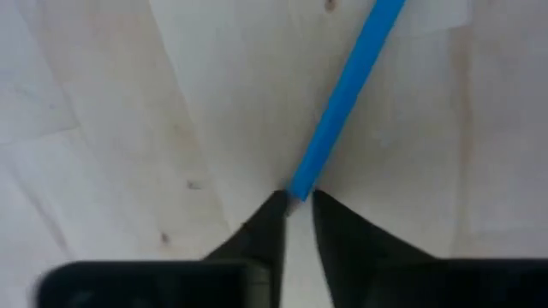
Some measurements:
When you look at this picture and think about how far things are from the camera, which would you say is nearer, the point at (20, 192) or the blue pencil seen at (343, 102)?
the blue pencil seen at (343, 102)

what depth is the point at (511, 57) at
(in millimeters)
80 mm

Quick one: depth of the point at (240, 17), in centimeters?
8.6 cm

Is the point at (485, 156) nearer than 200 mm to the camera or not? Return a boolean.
true

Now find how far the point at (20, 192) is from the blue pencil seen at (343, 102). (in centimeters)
15.4 cm

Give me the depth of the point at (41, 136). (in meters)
0.116 m

